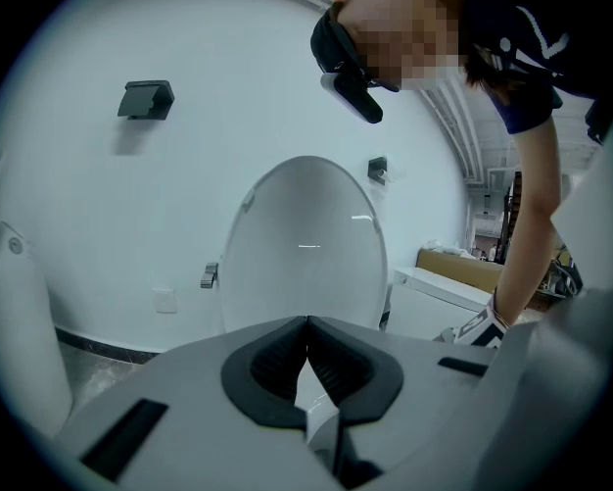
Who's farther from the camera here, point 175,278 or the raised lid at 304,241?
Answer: Point 175,278
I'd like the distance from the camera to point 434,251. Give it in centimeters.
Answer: 108.6 cm
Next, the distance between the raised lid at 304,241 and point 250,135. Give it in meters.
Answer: 0.490 m
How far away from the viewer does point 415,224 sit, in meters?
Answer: 1.048 m
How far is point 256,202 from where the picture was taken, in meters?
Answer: 0.234 m
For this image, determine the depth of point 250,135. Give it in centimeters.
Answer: 45.9 cm
